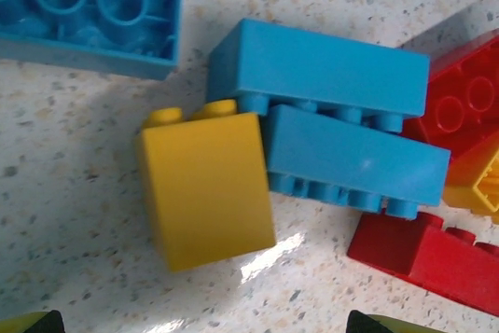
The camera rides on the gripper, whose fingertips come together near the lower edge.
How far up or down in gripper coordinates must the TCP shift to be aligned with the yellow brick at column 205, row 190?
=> Up 31 millimeters
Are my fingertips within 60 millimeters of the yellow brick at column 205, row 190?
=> Yes
